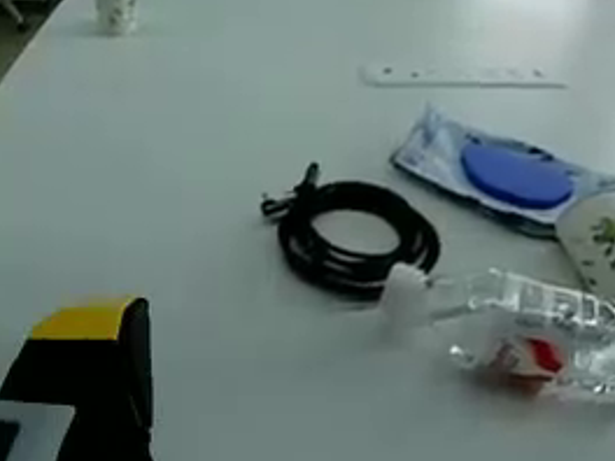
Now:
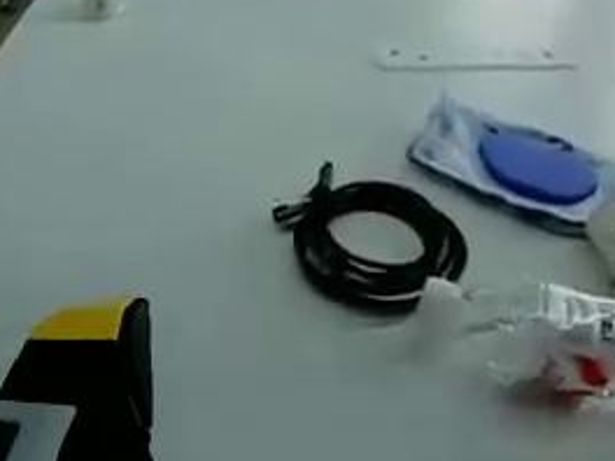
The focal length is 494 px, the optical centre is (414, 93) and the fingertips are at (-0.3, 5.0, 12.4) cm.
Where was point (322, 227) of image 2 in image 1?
[306, 221]
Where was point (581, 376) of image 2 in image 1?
[535, 359]
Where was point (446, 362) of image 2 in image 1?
[413, 347]
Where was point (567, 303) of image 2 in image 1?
[521, 291]
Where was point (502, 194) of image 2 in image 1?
[478, 197]
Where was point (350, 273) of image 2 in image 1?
[330, 262]
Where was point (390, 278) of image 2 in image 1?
[367, 266]
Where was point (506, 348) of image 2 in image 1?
[468, 333]
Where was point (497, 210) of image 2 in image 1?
[474, 213]
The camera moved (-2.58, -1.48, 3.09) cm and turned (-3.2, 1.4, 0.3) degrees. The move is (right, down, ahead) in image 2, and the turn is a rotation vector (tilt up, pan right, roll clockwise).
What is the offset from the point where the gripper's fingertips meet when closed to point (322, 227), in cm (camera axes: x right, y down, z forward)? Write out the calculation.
Match in image 1: (306, 221)
Lens distortion: small
Without the rotation = (306, 221) rotated by (3.2, -1.4, -0.3) degrees = (295, 193)
Disparity in y = 193 - 227 = -34 px
Pixels from centre = 193 - 93 = 100 px
Depth = (focal length · move down - pixels from centre · move ahead) / disparity = (494 · (-1.48) - 100 · 3.09) / (-34) = (-731.12 - 309) / (-34) = -1040.12 / (-34) = 30.6 cm
Right of the camera ≈ -5.9 cm
Down from the camera ≈ 8.6 cm
Offset = (right, down, depth) - fingertips = (-5.9, 8.6, 30.6) - (-0.3, 5.0, 12.4) = (-5.6, 3.6, 18.2) cm
Between the fingers? no
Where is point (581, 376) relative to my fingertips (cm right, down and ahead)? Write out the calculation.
Match in image 1: (535, 359)
Lens distortion: too large to triangulate
Depth ≈ 21.8 cm
Right of the camera ≈ 8.8 cm
Down from the camera ≈ 14.9 cm
Offset = (right, down, depth) - fingertips = (8.8, 14.9, 21.8) - (-0.3, 5.0, 12.4) = (9.1, 9.9, 9.4) cm
Between the fingers? no
